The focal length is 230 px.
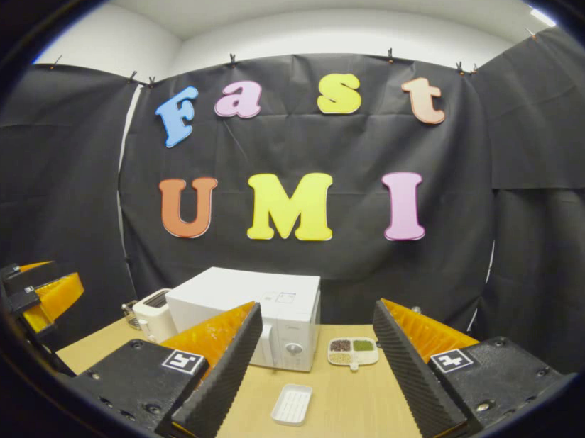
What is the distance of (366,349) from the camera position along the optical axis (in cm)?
59.3

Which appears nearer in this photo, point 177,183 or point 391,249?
point 391,249

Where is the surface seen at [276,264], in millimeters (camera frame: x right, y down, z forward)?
(-69, 219, 943)

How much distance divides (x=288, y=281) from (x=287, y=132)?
0.673m

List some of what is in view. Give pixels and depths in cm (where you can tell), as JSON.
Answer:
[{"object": "white ribbed tray", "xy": [292, 405]}, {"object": "white microwave", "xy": [287, 321], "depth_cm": 48.0}, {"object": "white toaster", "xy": [155, 314], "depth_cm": 55.8}, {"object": "wooden table", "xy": [350, 410]}]

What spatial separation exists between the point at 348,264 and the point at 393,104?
80.5 cm

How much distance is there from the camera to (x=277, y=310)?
1.713 feet

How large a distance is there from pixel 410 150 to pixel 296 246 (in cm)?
66.0

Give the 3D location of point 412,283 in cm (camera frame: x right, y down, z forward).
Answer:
(50.1, 31.6, 82.7)

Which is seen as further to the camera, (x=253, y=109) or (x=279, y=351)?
(x=253, y=109)

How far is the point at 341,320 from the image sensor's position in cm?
89.9

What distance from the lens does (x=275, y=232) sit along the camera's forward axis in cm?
94.1

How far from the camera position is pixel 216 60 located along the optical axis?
0.891 meters

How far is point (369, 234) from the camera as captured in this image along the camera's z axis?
2.818ft

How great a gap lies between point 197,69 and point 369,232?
1.289m

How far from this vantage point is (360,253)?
869 millimetres

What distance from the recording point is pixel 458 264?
0.771 m

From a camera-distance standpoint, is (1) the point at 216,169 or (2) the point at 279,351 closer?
(2) the point at 279,351
